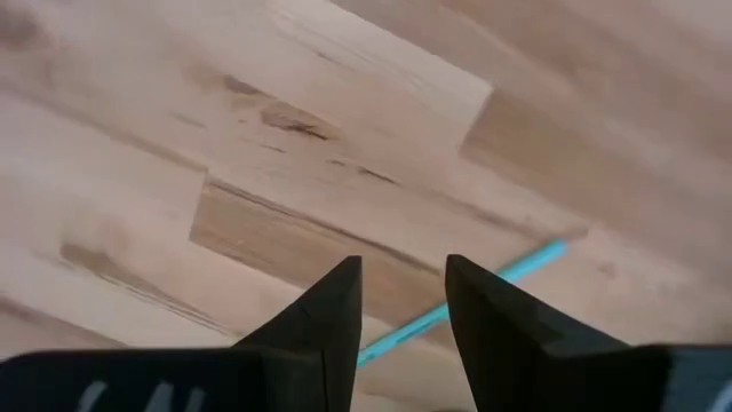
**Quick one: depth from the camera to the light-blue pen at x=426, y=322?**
I'd estimate 21.3 cm.

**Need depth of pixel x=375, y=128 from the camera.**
Depth: 17.2 cm.

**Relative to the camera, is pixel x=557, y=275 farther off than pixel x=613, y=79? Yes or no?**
Yes.

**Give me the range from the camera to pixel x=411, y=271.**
I'd say 20.2 cm.

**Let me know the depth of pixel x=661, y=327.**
Approximately 20.4 cm.

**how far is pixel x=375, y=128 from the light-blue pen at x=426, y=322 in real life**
About 11.4 cm, straight-line.

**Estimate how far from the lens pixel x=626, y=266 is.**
That's 19.1 cm.

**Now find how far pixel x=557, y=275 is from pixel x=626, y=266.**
That's roughly 3.4 cm.

